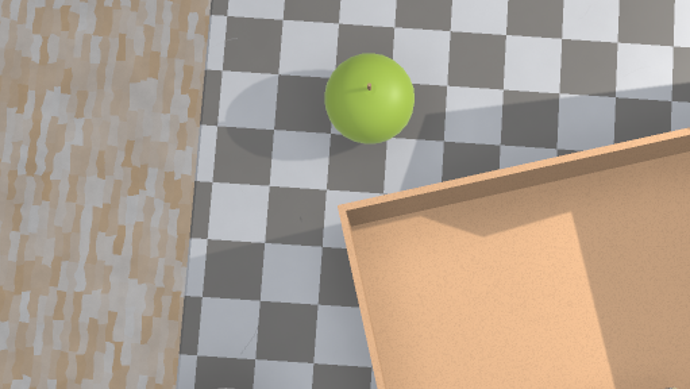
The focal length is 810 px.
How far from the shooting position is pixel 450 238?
22.86 inches

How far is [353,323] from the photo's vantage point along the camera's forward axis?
0.579m

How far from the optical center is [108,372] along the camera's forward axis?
118.6 cm

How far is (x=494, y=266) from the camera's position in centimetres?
57.7

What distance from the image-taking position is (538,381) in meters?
0.567

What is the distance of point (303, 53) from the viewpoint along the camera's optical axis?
1.980ft

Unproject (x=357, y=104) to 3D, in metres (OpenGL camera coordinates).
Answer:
(0.008, 0.060, -0.540)

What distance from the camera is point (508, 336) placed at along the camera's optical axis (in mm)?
571

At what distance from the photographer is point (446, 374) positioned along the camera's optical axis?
22.42 inches

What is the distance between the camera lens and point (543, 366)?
1.863 ft
